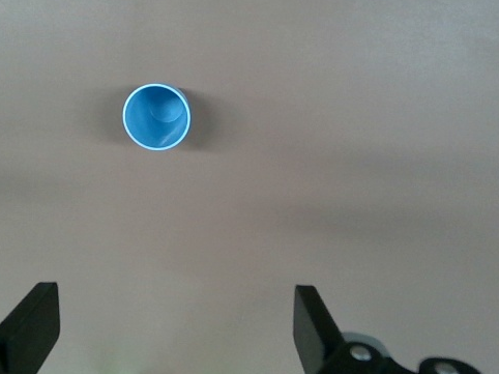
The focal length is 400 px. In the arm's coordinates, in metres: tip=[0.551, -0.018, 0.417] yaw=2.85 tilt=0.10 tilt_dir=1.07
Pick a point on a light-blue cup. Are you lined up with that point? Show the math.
Light-blue cup: pixel (156, 109)
Going straight down, the gripper lands at: (202, 127)
Error right in the picture ≈ -0.062 m
Error up in the picture ≈ 0.027 m
Picture right, in the arm's axes = (cos(yaw), sin(yaw)) = (cos(2.85), sin(2.85)) = (-0.958, 0.287)
Picture up, in the arm's axes = (-sin(yaw), cos(yaw)) = (-0.287, -0.958)
Move = error right · picture right + error up · picture up = -0.062 · (-0.958, 0.287) + 0.027 · (-0.287, -0.958) = (0.052, -0.044) m
Target = tip + move = (0.551, -0.018) + (0.052, -0.044) = (0.603, -0.062) m
Length of the move = √(0.052² + (-0.044)²) = 0.068 m
Lined up (within 0.02 m)? 0.068 ≥ 0.02, so no
